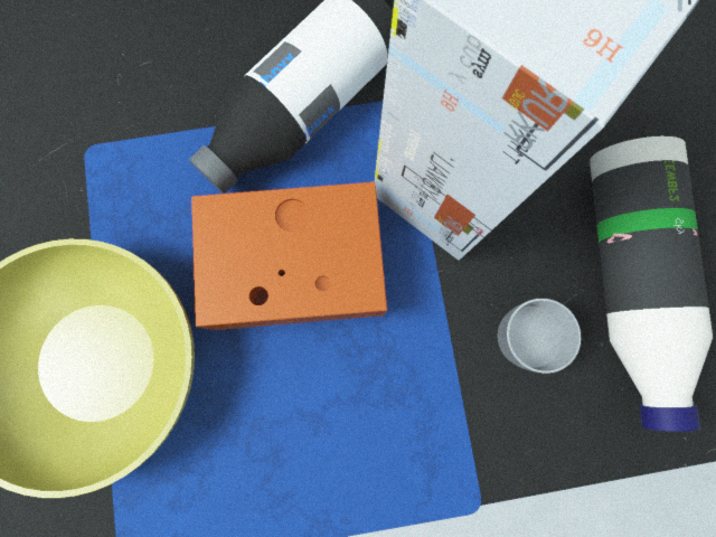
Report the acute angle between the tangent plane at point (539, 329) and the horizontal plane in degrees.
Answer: ~0 degrees
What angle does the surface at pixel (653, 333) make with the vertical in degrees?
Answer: ~55 degrees
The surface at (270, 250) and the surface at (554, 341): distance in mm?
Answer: ~191mm
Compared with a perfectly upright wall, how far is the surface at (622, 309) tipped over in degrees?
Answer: ~21 degrees
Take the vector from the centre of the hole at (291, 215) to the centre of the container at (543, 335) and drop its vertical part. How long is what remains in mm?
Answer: ~168mm
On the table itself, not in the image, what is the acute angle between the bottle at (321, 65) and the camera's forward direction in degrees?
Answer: ~42 degrees
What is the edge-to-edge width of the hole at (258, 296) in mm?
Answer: ~11mm
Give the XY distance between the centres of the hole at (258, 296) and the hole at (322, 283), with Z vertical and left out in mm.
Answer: ~38mm
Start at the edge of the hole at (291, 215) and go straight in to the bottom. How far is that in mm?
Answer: ~3mm
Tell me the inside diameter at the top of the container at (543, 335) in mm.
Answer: ~42mm
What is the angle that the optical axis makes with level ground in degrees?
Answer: ~81 degrees
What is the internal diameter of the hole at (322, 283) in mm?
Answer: ~9mm
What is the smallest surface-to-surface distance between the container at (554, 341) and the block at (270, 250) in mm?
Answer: ~74mm
